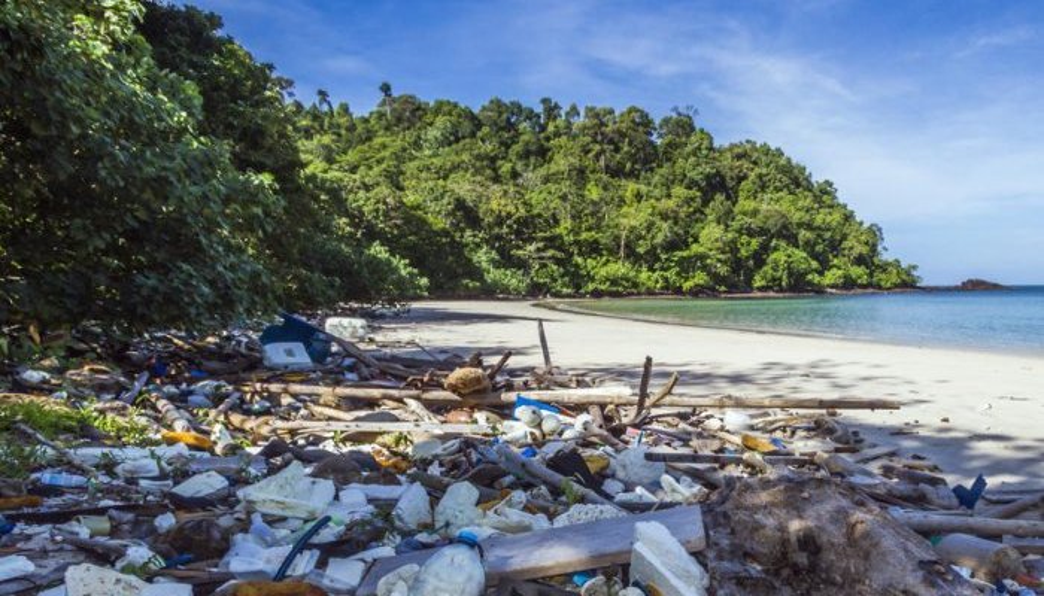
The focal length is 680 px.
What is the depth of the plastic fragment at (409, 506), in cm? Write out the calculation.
Edges: (412, 483), (412, 530)
True size ≈ 26.4 cm
Size in the image = 530 - 483 = 47 px
Distance from the camera = focal length * true size / size in the image = 680 * 26.4 / 47 = 382.0 cm
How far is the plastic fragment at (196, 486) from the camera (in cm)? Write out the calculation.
Edges: (170, 489), (229, 482)
True size ≈ 36.2 cm
Size in the image = sqrt((229 - 170)^2 + (489 - 482)^2) = 59 px
Distance from the camera = focal length * true size / size in the image = 680 * 36.2 / 59 = 417.2 cm
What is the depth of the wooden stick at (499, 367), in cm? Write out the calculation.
Edges: (511, 350), (489, 379)
True size ≈ 43.3 cm
Size in the image = sqrt((511 - 489)^2 + (379 - 350)^2) = 36 px
Distance from the camera = focal length * true size / size in the image = 680 * 43.3 / 36 = 817.9 cm
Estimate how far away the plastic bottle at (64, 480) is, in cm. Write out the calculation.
Edges: (33, 477), (89, 483)
True size ≈ 33.9 cm
Size in the image = sqrt((89 - 33)^2 + (483 - 477)^2) = 56 px
Distance from the camera = focal length * true size / size in the image = 680 * 33.9 / 56 = 411.6 cm
